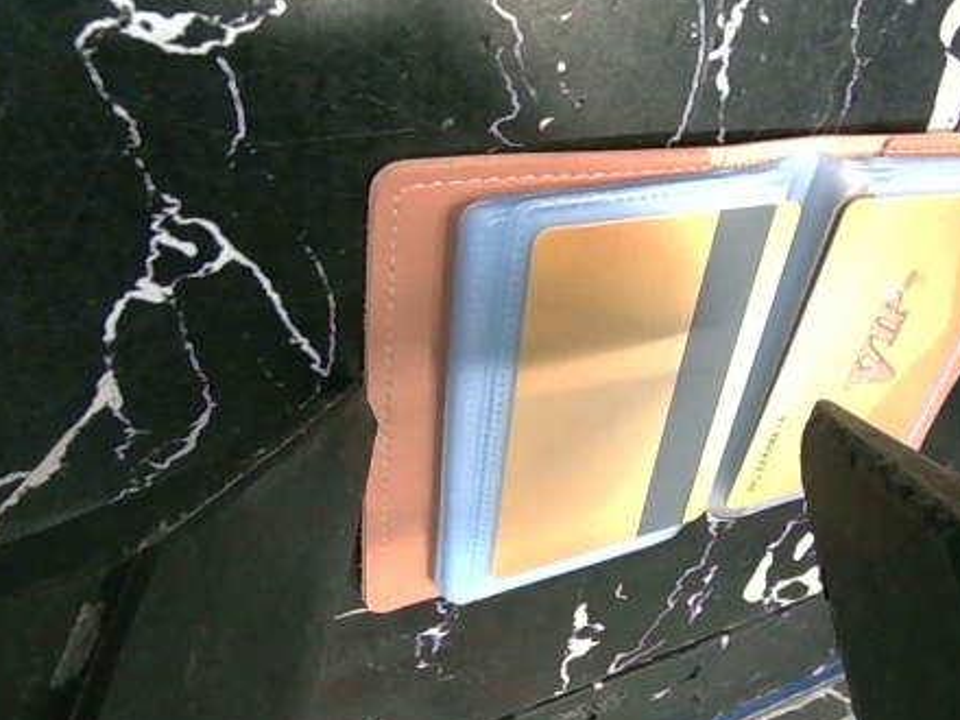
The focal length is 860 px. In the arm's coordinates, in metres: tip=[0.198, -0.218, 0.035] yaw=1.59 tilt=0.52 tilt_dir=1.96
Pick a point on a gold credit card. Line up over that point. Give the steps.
Gold credit card: at (638, 308)
Where the gripper would land: (560, 383)
Gap right in the picture ~ 0.016 m
Gap up in the picture ~ 0.012 m
Picture right, in the arm's axes = (cos(yaw), sin(yaw)) = (cos(1.59), sin(1.59)) = (-0.019, 1.000)
Picture up, in the arm's axes = (-sin(yaw), cos(yaw)) = (-1.000, -0.019)
Move = gap right * picture right + gap up * picture up = 0.016 * (-0.019, 1.000) + 0.012 * (-1.000, -0.019) = (-0.012, 0.016) m
Goal = tip + move = (0.198, -0.218) + (-0.012, 0.016) = (0.186, -0.202) m
Distance to move = sqrt((-0.012)**2 + 0.016**2) = 0.02000 m
Lined up before moving (within 0.02 m)? 0.02000 >= 0.02, so no
